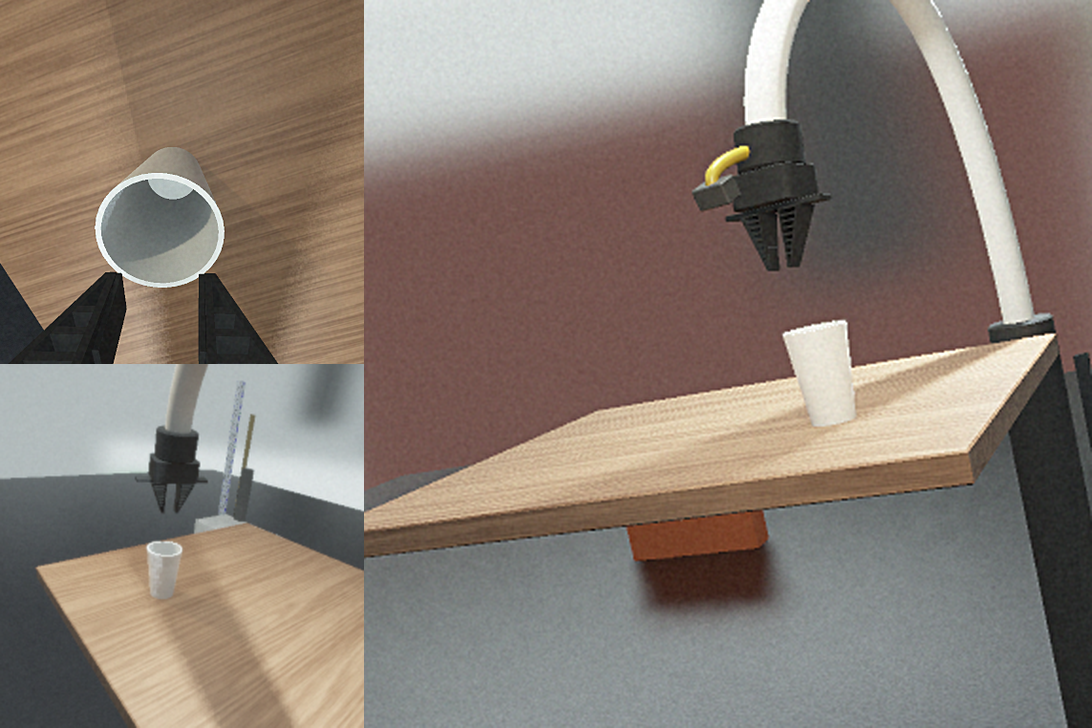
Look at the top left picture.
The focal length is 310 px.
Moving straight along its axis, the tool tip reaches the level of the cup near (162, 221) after 5in.
